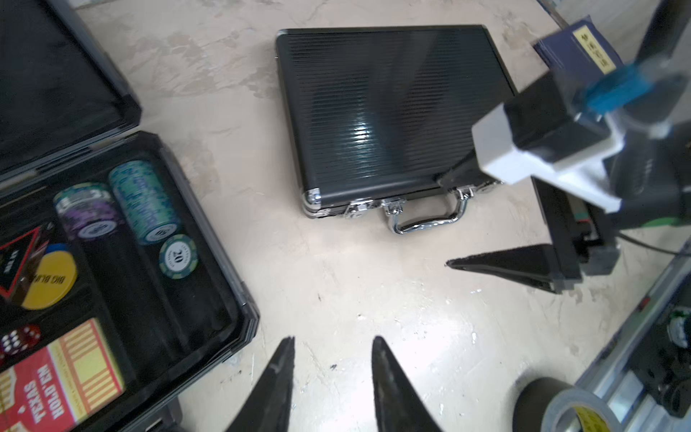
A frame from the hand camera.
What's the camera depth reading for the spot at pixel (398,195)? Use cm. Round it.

27

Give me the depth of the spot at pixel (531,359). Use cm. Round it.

29

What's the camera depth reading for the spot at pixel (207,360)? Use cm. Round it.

20

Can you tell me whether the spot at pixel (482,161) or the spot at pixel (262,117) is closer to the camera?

spot at pixel (482,161)

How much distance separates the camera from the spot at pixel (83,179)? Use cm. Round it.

22

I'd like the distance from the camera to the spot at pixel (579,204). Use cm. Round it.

16

